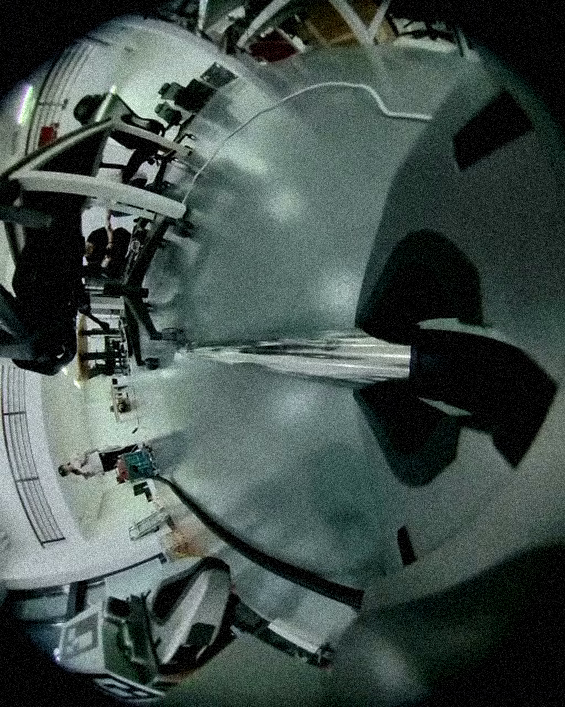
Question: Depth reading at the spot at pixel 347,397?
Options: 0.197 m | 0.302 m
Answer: 0.197 m

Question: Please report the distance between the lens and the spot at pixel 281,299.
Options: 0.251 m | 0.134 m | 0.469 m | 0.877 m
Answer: 0.251 m

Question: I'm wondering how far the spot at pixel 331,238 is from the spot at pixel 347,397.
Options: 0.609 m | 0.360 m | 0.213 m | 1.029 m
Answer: 0.213 m

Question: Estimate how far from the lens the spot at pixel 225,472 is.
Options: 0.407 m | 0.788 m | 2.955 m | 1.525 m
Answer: 0.407 m

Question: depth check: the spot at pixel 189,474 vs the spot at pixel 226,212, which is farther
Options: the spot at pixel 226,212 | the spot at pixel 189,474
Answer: the spot at pixel 189,474

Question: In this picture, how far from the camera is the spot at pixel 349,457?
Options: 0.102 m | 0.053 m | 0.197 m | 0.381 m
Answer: 0.197 m

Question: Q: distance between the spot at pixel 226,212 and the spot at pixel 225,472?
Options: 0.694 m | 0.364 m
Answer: 0.694 m

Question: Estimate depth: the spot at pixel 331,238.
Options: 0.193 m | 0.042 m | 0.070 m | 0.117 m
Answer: 0.193 m

